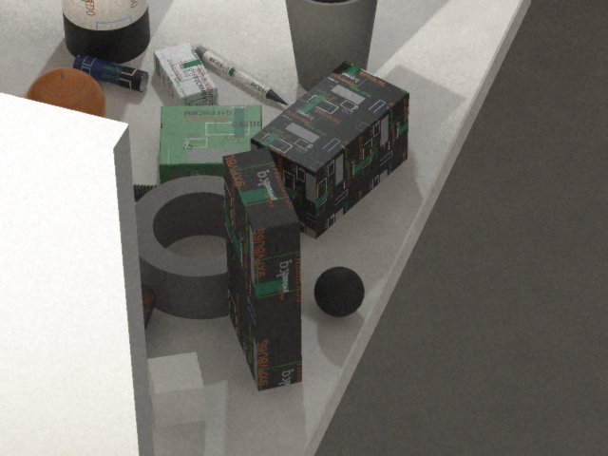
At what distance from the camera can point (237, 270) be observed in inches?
71.96

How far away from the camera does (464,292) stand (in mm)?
3097

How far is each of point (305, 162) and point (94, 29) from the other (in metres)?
0.28

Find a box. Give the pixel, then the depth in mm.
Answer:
(263,268), 1757 mm

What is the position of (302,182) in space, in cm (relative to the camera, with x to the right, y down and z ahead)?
(-0.1, -3.6, 193.3)

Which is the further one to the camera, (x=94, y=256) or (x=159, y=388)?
(x=159, y=388)

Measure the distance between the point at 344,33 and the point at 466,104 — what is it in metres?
0.13

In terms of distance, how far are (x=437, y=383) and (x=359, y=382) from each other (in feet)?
0.32

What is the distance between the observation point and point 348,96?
198.2 centimetres

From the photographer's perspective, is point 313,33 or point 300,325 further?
point 313,33

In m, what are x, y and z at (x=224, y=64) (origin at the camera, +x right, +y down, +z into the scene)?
(-0.069, -0.143, 2.113)

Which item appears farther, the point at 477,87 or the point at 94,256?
the point at 477,87

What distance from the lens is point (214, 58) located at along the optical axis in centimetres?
211.9

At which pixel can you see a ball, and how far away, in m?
(339, 292), 1.876 m

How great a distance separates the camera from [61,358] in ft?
4.42

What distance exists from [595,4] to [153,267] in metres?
1.76

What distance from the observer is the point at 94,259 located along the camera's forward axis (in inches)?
50.44

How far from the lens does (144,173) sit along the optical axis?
202.7cm

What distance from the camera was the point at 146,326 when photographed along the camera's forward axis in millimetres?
1877
